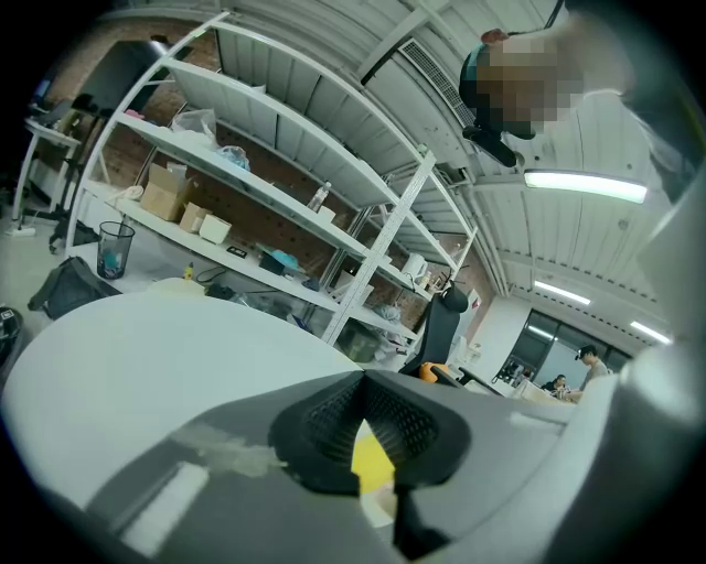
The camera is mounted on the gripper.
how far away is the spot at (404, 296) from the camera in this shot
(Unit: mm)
Close to 2207 millimeters.

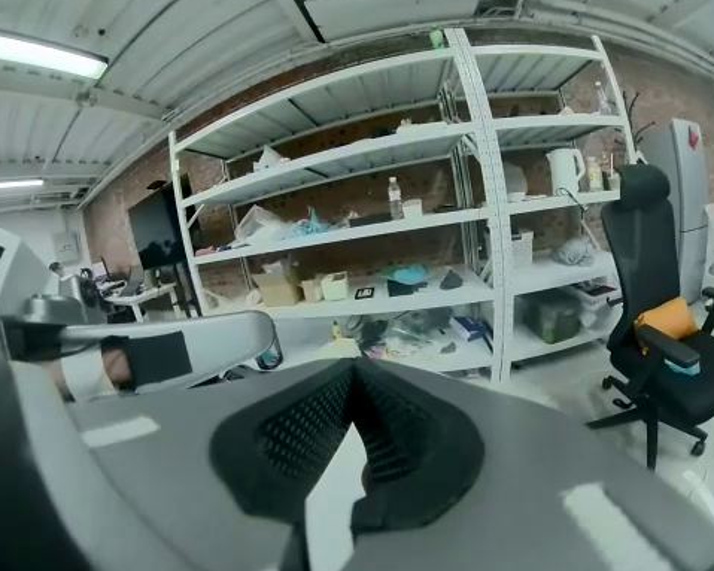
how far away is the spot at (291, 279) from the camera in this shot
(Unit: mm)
Close to 1348 millimeters.

